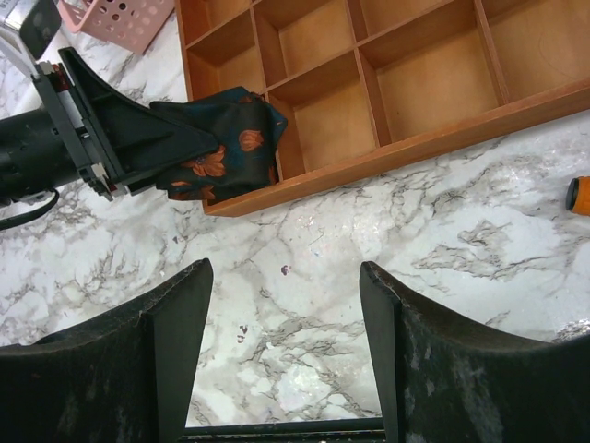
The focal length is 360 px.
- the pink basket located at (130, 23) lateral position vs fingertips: 19.1 cm to the left
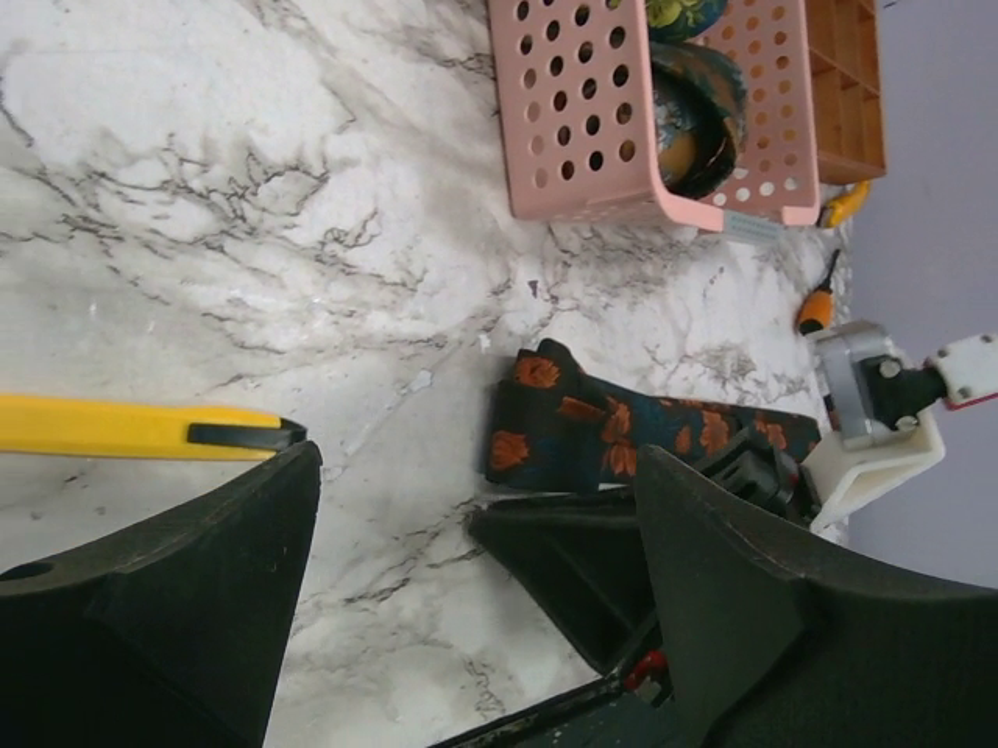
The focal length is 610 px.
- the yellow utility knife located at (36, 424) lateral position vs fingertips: 11.3 cm to the left
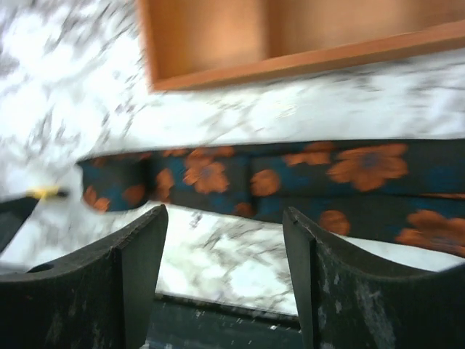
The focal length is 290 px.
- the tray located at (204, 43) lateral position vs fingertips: 1.7 cm to the left
